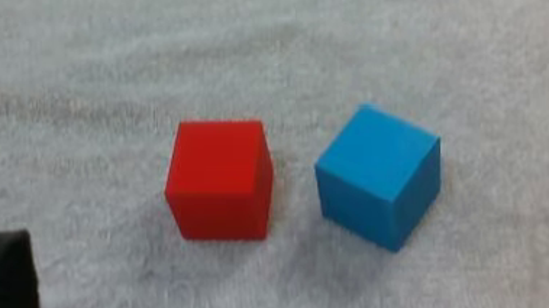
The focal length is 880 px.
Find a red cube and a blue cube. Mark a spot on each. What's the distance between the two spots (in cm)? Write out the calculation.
Red cube: pixel (219, 178), depth ≈ 37.7 cm
Blue cube: pixel (380, 175), depth ≈ 36.3 cm
Difference in the image plane ≈ 6.7 cm
Depth difference = 37.7 − 36.3 = 1.4 cm
Total distance = √(difference in the image plane² + depth difference²) = √(6.7² + 1.4²) = 6.8 cm
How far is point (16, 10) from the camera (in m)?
0.53
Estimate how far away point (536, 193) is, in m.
0.40
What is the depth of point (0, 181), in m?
0.44
